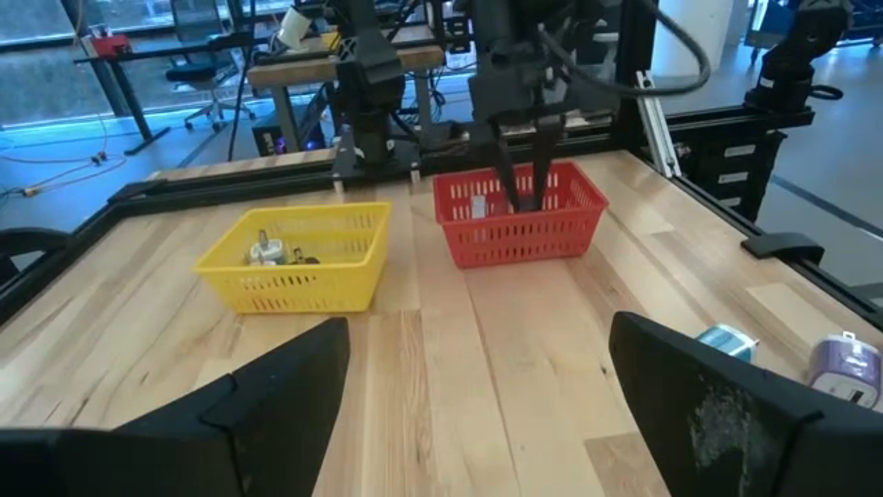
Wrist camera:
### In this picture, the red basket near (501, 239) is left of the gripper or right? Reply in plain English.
Right, that's it.

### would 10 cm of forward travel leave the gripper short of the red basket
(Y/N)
Y.

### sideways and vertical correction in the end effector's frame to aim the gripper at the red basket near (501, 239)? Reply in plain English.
Move 4.0 cm to the right and 7.1 cm down.

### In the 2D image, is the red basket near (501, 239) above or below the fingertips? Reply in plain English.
In the 2D image, the red basket near (501, 239) is above the fingertips.

